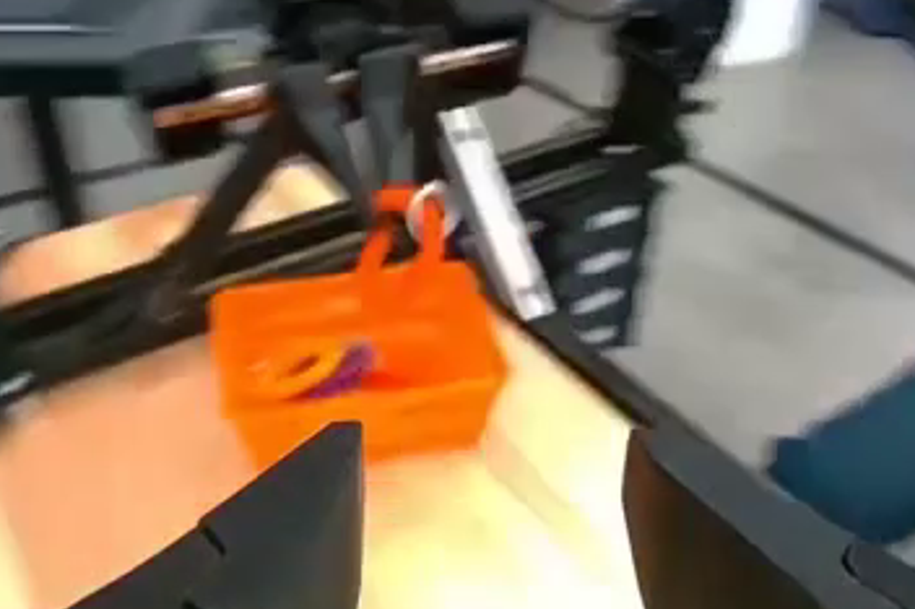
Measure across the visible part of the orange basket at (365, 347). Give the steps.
Real size ≈ 16.1 cm
Edge pixels: (221, 380), (482, 300)
Apparent size = √((482 − 221)² + (380 − 300)²) = 273 px
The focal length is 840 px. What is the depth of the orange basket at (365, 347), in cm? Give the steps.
Depth = focal length × real size ÷ apparent size = 840 × 16.1 ÷ 273 = 49.5 cm
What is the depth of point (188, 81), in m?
0.365
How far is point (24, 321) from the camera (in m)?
0.548
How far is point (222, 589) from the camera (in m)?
0.064
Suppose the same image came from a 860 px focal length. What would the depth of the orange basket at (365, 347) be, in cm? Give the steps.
Depth = focal length × real size ÷ apparent size = 860 × 16.1 ÷ 273 = 50.7 cm
